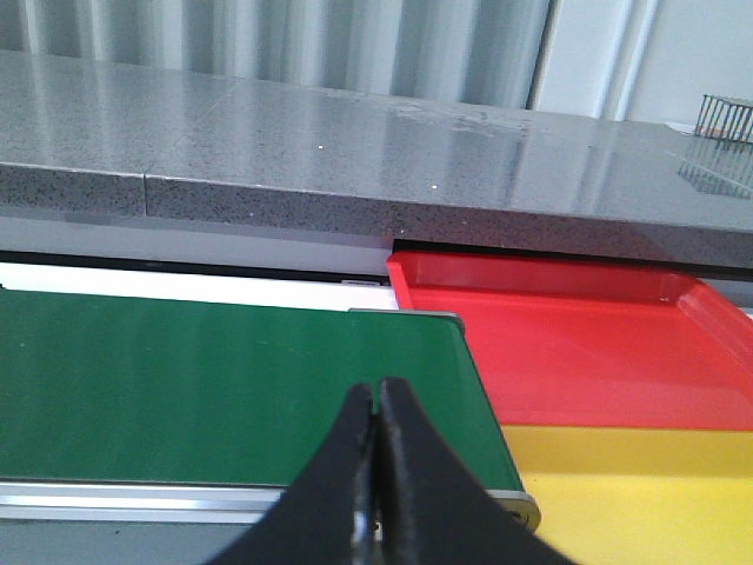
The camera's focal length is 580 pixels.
(1) In the wrist camera's image, what's the vertical gap between the yellow tray at pixel (647, 497) and the gripper's pointing direction? Round it.
Solution: It's 7 in down.
(2) side-to-side offset of the shallow red plastic tray at pixel (579, 344) from fingertips
Round it.
Solution: It's 7 in to the right.
(3) How deep is the yellow tray at pixel (647, 497) relative to the fingertips, in the gripper's pointing direction? Round it.
Solution: Something like 7 in.
